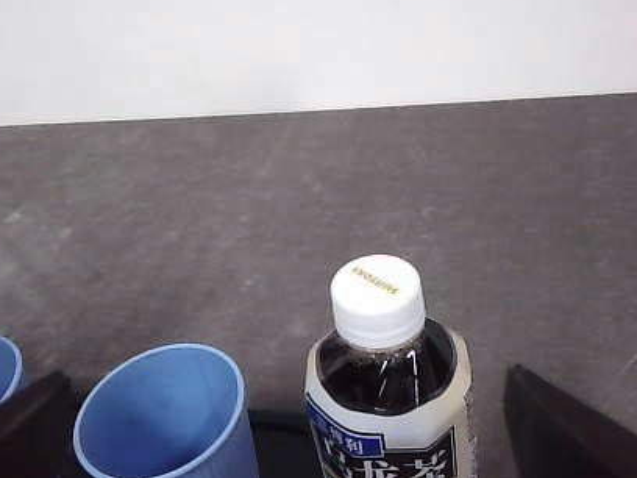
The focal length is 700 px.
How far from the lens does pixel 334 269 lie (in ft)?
1.850

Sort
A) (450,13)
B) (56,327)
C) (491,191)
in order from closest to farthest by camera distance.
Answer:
(56,327), (491,191), (450,13)

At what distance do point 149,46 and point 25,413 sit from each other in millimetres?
720

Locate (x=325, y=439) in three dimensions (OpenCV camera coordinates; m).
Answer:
(0.002, 0.072, 0.255)

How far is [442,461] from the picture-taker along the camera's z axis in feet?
0.805

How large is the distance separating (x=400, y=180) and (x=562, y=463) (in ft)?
1.831

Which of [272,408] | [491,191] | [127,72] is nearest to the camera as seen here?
[272,408]

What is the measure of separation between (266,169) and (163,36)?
20.0cm

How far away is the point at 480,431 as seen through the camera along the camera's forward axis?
1.405 ft

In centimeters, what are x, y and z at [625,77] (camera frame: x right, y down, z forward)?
(29.9, -15.8, 70.1)

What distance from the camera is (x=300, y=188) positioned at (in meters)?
0.665

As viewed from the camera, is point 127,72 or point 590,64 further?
point 127,72

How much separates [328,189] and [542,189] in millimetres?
187

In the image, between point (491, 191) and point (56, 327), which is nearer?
point (56, 327)

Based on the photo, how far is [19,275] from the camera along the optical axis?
61.9cm

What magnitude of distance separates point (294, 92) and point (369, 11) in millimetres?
125

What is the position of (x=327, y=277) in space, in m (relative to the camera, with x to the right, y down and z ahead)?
(0.007, 0.030, 0.559)

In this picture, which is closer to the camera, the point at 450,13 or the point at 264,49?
the point at 450,13

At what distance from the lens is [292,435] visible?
1.450 ft

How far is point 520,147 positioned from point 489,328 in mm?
238

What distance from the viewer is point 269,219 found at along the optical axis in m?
0.630

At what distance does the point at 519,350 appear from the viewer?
0.471 metres

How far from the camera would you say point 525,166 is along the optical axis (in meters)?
0.639
